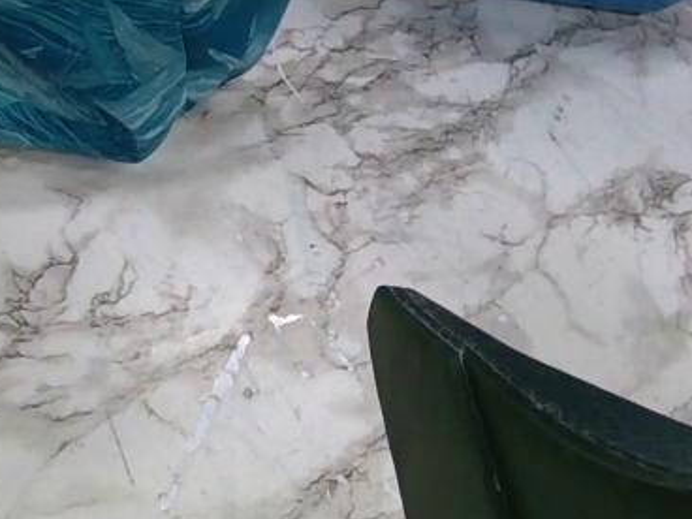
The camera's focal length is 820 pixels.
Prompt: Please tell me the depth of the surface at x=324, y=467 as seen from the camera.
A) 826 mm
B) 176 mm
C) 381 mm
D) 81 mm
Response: C

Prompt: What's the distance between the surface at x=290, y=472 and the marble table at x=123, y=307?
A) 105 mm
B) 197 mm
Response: A

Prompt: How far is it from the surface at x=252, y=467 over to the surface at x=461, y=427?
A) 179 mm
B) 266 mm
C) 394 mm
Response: B

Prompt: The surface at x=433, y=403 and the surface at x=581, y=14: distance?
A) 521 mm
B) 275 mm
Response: A

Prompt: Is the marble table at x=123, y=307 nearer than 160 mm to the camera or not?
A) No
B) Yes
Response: A

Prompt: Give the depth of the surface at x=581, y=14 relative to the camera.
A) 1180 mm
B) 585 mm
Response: B

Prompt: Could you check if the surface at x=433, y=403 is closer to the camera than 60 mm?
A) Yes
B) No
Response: B

